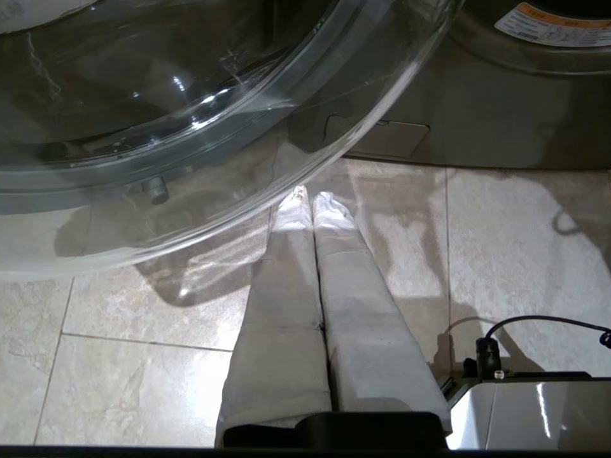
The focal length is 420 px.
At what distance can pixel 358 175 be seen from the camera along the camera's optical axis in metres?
0.847

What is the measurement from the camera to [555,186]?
87.7 cm

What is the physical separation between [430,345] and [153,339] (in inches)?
19.35

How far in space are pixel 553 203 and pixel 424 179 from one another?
10.12 inches

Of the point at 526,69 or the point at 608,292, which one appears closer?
the point at 526,69

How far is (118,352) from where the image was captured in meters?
0.704

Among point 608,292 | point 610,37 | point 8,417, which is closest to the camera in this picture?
point 610,37

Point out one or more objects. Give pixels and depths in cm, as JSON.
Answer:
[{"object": "floor", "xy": [120, 357], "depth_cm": 70.2}]

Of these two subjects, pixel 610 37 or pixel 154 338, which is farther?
pixel 154 338

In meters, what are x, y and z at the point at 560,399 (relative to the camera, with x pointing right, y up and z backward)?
(0.288, -0.194, -0.495)

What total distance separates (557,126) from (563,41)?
0.182m

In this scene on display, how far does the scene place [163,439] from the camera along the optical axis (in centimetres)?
66.8

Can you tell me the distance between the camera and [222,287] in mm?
755

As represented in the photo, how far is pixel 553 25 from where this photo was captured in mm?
556

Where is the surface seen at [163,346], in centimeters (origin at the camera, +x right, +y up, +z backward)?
(-25.4, -20.8, -71.4)

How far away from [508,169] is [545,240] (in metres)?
0.157

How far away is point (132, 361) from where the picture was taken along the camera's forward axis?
70.2 centimetres

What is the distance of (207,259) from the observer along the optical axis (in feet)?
2.517
